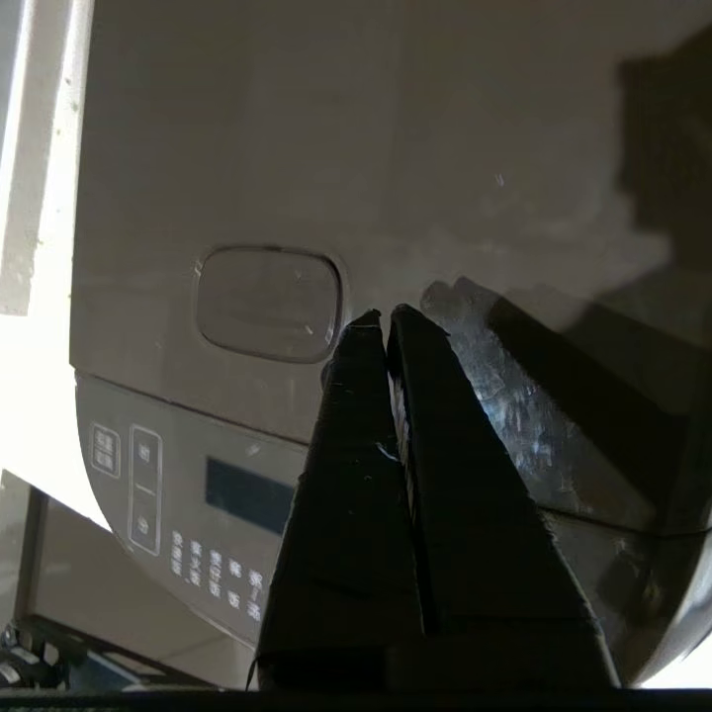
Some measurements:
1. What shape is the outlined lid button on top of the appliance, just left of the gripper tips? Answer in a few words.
A rounded rectangle
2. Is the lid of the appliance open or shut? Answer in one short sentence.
The lid is shut.
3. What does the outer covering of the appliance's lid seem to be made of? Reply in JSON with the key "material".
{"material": "plastic"}
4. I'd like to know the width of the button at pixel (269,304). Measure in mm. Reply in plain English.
It's about 34 millimeters across.
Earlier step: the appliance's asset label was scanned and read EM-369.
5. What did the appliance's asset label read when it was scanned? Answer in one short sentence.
The asset label read EM-369.
